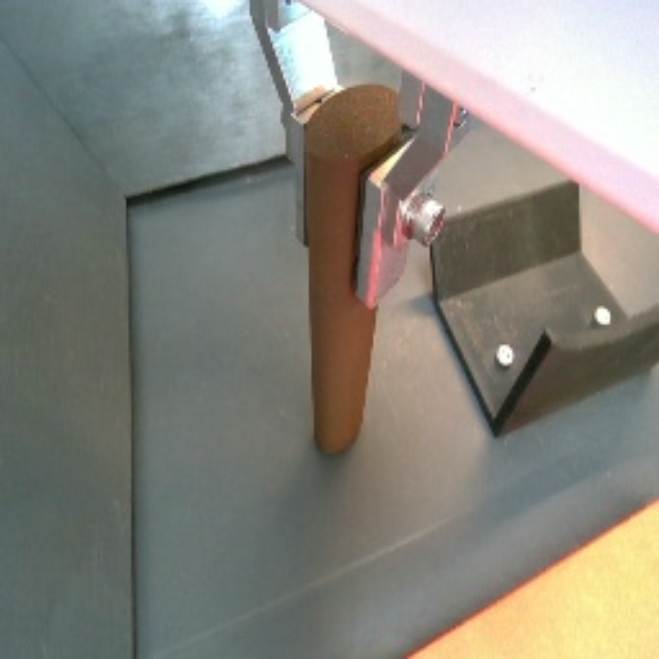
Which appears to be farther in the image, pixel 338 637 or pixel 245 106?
pixel 245 106

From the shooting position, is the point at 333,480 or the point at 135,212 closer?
the point at 333,480

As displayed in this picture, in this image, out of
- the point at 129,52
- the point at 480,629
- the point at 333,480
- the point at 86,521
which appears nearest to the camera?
the point at 480,629

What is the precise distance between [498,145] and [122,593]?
38.2 centimetres

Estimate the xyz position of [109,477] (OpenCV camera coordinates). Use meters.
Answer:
(-0.113, 0.058, 0.213)

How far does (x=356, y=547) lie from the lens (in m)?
0.214

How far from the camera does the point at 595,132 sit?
0.065 m

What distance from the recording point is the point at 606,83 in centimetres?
6.6

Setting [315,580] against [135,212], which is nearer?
[315,580]

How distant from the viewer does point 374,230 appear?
126 millimetres

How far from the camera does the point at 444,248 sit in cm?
27.1

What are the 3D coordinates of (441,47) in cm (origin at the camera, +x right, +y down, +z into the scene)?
(2.3, -4.1, 7.6)

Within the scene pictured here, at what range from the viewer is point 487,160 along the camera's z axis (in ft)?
1.168

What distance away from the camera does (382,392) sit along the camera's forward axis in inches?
10.03

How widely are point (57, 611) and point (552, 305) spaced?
0.309 meters

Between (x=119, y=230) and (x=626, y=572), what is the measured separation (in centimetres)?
33.5

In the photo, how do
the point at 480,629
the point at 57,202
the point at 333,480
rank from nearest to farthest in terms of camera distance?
the point at 480,629
the point at 333,480
the point at 57,202

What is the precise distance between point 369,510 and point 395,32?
18.6cm

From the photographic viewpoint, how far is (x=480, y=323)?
27.0 cm

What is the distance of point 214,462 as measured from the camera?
23.5cm

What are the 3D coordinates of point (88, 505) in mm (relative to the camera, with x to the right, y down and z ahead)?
(-116, 65, 198)

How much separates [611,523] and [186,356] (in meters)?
0.262

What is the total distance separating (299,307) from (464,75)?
8.49 inches
